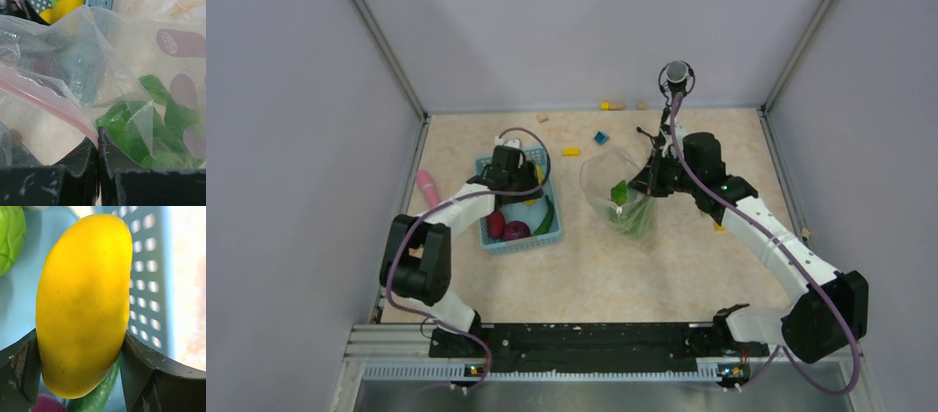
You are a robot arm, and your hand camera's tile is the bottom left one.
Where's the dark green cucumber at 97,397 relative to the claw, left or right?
Right
